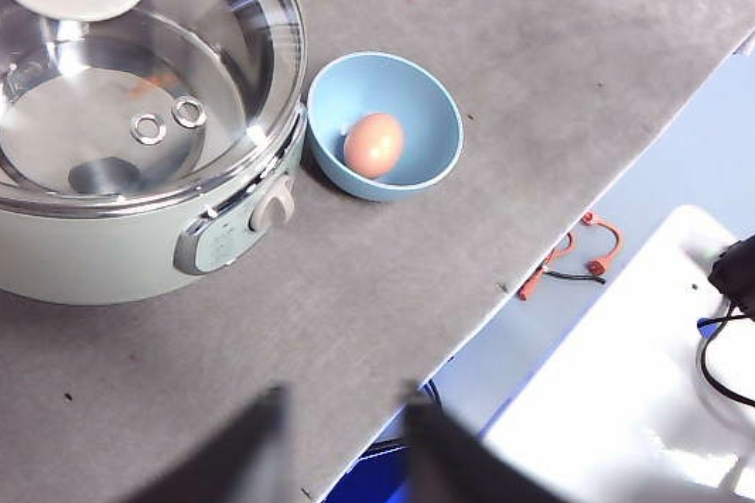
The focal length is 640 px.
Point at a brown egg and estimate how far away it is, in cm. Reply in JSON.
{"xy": [373, 143], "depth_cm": 47.1}
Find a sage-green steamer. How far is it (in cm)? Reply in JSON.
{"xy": [67, 250], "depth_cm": 32.2}
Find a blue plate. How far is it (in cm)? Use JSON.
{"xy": [427, 109], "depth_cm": 49.2}
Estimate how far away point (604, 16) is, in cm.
64.8
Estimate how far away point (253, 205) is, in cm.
36.5
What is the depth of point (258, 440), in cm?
10.1
